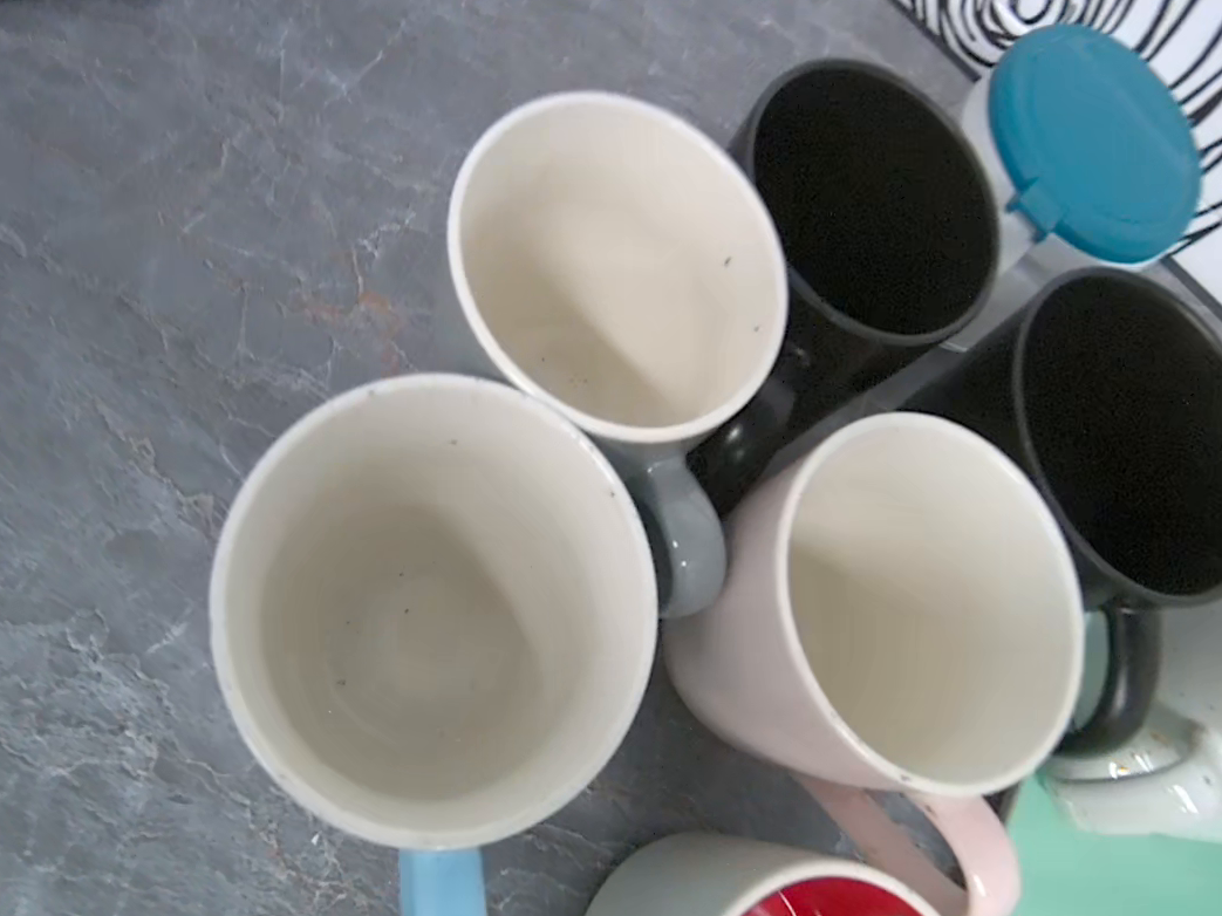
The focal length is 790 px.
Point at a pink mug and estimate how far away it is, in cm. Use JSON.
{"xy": [927, 607], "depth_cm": 21.2}
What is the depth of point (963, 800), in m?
0.18
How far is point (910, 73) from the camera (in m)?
0.37
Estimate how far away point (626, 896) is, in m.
0.21
